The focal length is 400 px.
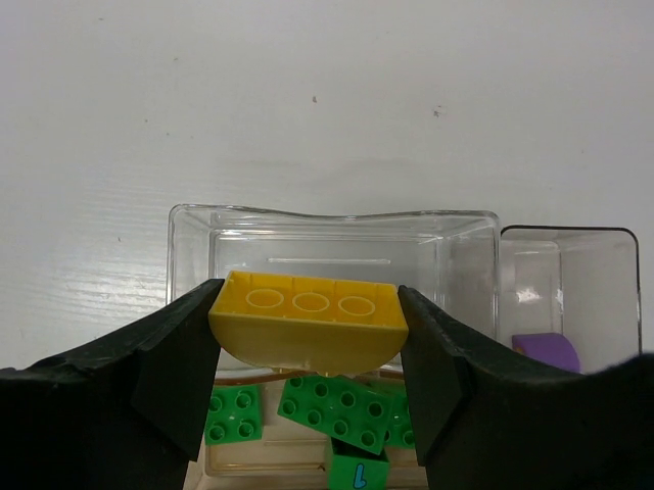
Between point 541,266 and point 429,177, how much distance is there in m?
0.096

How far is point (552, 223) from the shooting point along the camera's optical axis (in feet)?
0.882

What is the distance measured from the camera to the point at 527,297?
0.866ft

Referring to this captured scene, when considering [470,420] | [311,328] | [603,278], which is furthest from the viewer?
[603,278]

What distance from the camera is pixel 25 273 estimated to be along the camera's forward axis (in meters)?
0.242

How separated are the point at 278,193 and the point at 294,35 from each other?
10.8cm

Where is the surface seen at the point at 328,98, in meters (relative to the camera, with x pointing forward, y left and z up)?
(0.264, -0.001, 0.099)

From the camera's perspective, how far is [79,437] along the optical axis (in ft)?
0.204

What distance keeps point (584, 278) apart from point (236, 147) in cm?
24.6

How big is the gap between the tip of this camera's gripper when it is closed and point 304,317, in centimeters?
2.7

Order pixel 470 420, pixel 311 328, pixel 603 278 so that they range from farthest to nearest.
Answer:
pixel 603 278, pixel 311 328, pixel 470 420

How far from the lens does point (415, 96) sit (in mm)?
269

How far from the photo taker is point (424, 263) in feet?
0.854

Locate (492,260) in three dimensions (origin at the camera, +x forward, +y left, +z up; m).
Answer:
(0.260, -0.107, -0.008)

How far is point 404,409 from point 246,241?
0.138 meters

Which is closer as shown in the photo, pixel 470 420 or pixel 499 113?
pixel 470 420

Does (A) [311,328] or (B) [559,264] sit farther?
(B) [559,264]

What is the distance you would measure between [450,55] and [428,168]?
0.082m

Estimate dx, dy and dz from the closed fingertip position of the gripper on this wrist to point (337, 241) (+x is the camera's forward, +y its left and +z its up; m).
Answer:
(0.108, -0.013, 0.021)

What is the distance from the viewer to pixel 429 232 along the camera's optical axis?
0.861 feet

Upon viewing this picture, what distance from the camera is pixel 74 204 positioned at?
0.811 ft

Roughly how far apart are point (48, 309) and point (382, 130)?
9.37 inches

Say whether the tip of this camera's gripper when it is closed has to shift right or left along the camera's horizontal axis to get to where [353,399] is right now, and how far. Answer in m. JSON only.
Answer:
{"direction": "right", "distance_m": 0.021}

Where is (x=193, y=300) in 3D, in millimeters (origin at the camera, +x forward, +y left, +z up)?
(120, 40, -16)

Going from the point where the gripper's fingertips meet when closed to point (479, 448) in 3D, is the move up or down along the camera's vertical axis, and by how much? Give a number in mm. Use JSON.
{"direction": "down", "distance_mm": 18}

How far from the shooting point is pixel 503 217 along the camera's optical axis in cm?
26.6

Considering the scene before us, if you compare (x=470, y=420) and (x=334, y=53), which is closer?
(x=470, y=420)
